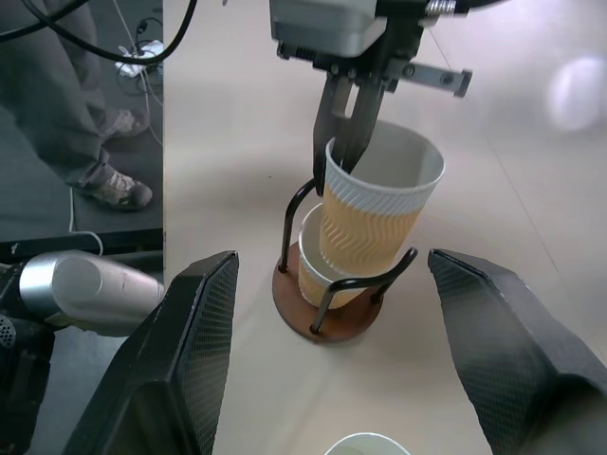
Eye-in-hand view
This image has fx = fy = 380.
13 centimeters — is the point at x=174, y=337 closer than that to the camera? Yes
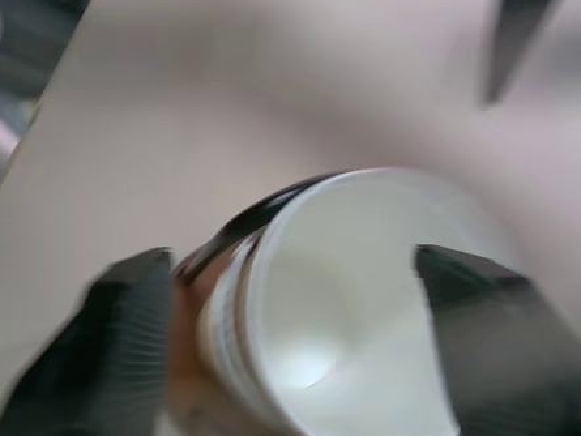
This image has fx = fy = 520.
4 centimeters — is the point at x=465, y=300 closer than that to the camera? No
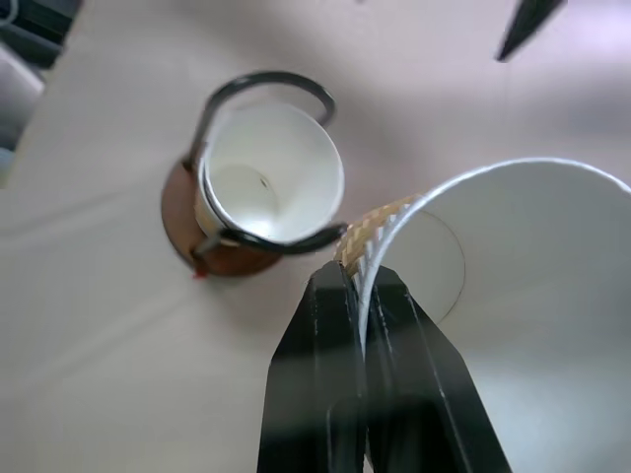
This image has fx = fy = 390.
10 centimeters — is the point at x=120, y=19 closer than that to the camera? No
